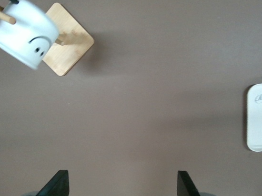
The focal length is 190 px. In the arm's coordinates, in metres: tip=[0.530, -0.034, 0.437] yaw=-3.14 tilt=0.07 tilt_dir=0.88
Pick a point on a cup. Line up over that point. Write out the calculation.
Cup: at (21, 35)
Spot straight below the gripper: (137, 110)
Gap right in the image ≈ -0.174 m
Gap up in the image ≈ 0.167 m
Image right, in the arm's axes = (cos(yaw), sin(yaw)) = (cos(-3.14), sin(-3.14)) = (-1.000, -0.002)
Image up, in the arm's axes = (-sin(yaw), cos(yaw)) = (0.002, -1.000)
Move = gap right × image right + gap up × image up = -0.174 × (-1.000, -0.002) + 0.167 × (0.002, -1.000) = (0.174, -0.167) m
Target = tip + move = (0.530, -0.034) + (0.174, -0.167) = (0.704, -0.201) m
Distance to move = √(0.174² + (-0.167)²) = 0.241 m
Lined up before the move (within 0.02 m)? 0.241 ≥ 0.02, so no
